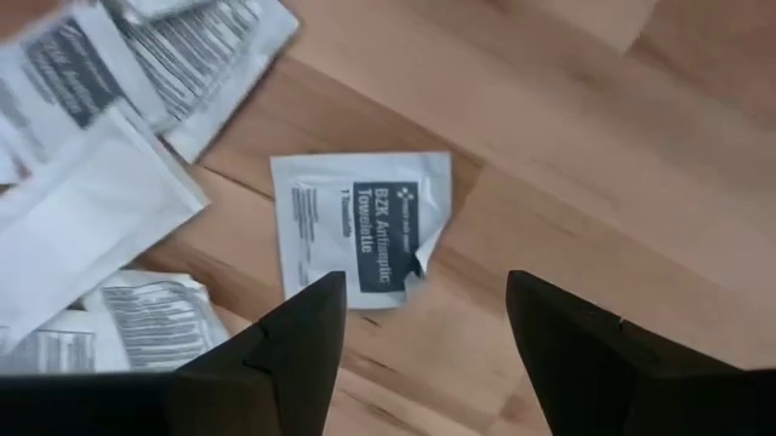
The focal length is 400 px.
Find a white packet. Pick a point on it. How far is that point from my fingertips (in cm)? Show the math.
Where the fingertips would meet: pixel (433, 285), depth ~ 10.9 cm
White packet: pixel (361, 204), depth ~ 12.5 cm
Forward = object depth - fingertip depth = 12.5 - 10.9 = 1.6 cm
Right of the fingertips ~ -2.1 cm
Down from the fingertips ~ -2.3 cm
Straight-line distance = sqrt(forward**2 + right**2 + down**2) = sqrt(1.6**2 + (-2.1)**2 + (-2.3)**2) = 3.5 cm
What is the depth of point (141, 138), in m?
0.12
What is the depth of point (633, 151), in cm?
11.5
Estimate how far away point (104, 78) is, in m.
0.12
